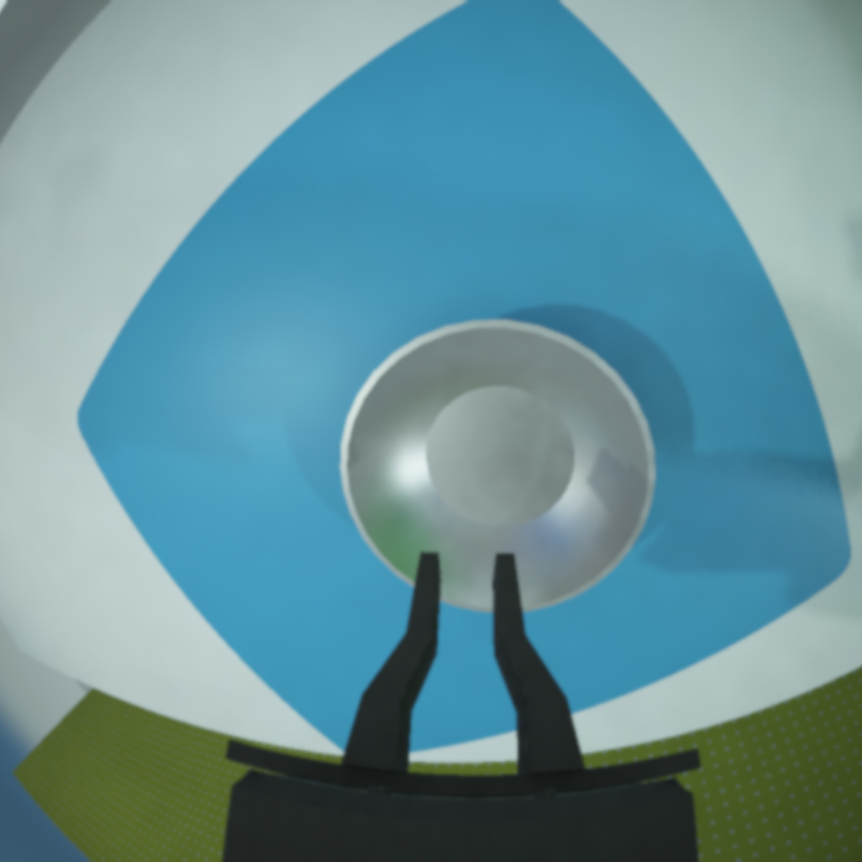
* **tool tip to the bowl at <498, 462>:** 3 inches.
* **L/R offset from the fingertips to the spot at <726, 130>:** Right 5 inches.
* **the spot at <203, 101> lateral side relative to the gripper:** Left.
* **the spot at <203, 101> offset from the jaw tips along pointing direction:** 8 inches.
